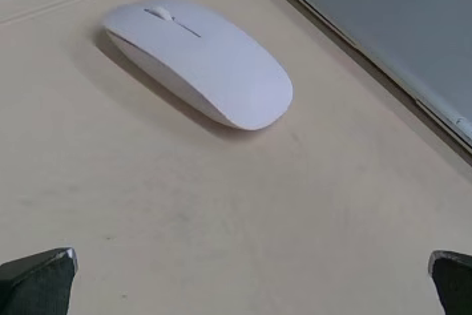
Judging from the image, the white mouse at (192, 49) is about 11 cm long.
